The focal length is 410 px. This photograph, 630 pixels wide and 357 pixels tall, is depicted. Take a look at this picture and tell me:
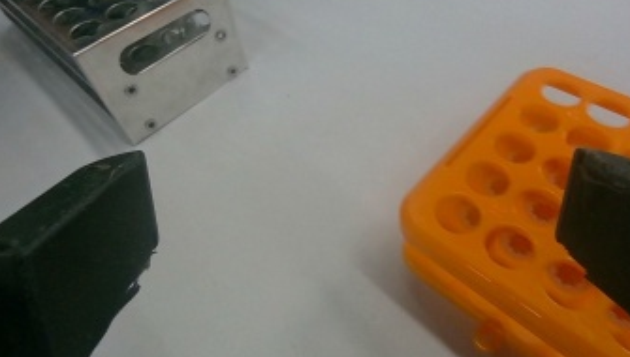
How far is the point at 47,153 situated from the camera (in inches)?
11.24

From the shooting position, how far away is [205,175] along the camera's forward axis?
25.5cm

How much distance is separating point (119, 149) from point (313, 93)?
13.7 cm

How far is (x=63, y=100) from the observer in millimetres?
317

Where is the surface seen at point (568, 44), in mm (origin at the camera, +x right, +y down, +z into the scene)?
(182, -96, 283)

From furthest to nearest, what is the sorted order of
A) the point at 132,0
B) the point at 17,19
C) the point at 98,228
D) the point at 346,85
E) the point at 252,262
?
the point at 17,19
the point at 346,85
the point at 132,0
the point at 252,262
the point at 98,228

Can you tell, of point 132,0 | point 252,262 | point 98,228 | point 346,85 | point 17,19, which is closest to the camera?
point 98,228

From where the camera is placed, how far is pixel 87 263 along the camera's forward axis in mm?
67

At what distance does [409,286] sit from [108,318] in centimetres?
15.2

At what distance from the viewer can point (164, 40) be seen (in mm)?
256

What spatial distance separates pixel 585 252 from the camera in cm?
7.7

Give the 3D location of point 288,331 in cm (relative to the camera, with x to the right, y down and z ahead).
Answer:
(-1.2, 7.1, 19.3)

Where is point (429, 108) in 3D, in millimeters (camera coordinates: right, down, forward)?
(75, -46, 264)

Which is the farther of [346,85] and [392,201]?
[346,85]

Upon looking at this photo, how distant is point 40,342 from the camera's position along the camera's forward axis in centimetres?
5.9

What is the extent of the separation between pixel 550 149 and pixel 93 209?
176 mm

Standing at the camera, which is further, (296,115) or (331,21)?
(331,21)

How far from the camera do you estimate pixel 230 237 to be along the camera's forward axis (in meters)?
0.23

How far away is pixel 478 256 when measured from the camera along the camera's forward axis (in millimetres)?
151

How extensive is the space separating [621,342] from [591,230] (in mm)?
82

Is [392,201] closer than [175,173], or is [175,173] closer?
[392,201]

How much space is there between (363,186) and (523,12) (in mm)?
206

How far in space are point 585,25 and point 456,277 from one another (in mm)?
249
